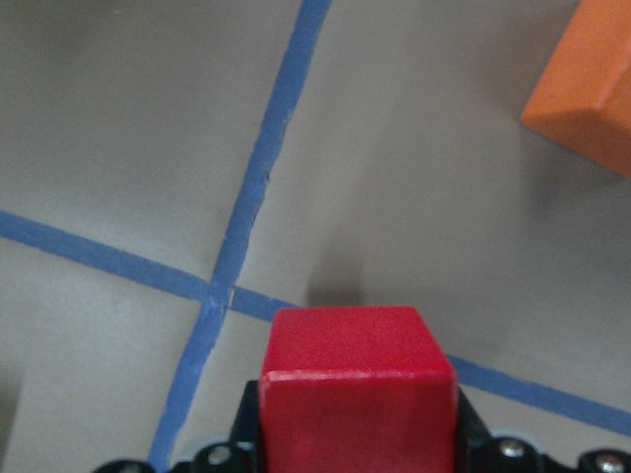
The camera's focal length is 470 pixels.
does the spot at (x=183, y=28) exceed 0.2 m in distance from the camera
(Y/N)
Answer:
N.
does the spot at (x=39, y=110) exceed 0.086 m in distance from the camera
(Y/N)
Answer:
Y.
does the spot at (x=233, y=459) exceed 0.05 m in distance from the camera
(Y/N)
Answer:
Y.
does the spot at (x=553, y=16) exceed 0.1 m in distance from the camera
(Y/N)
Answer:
Y.
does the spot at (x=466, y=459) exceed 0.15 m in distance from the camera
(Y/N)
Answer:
N.
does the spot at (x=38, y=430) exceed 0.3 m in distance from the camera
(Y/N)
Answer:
N.
